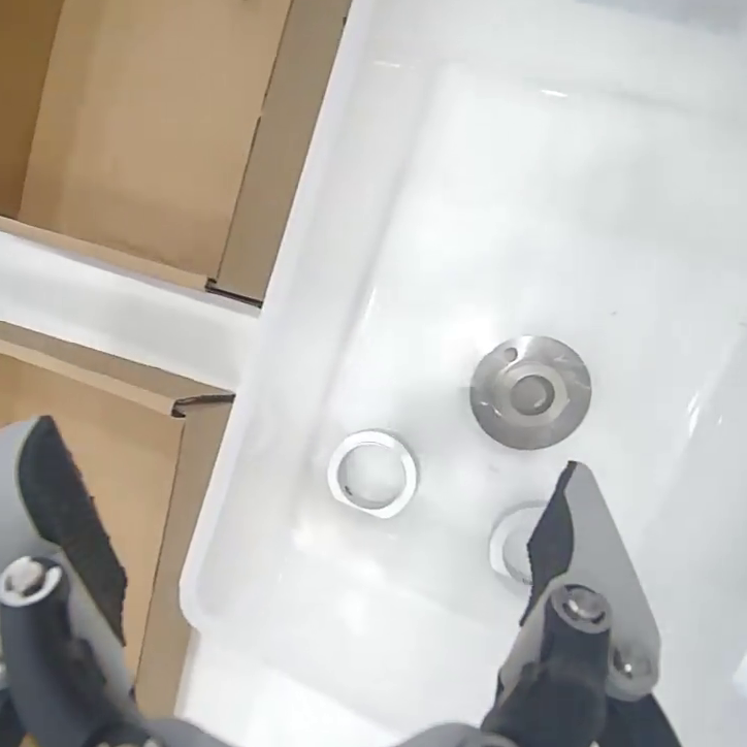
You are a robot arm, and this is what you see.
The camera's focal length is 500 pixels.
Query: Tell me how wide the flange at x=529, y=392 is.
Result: 5.6 centimetres.
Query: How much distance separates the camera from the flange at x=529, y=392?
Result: 22.9 centimetres.
